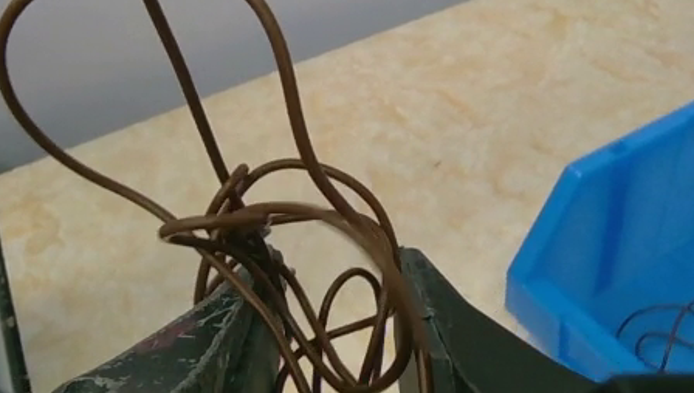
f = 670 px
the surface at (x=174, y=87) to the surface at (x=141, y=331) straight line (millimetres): 307
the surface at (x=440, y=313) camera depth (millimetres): 103
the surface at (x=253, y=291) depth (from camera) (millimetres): 115
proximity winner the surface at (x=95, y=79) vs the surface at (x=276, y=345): surface at (x=276, y=345)
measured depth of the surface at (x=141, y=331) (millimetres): 431
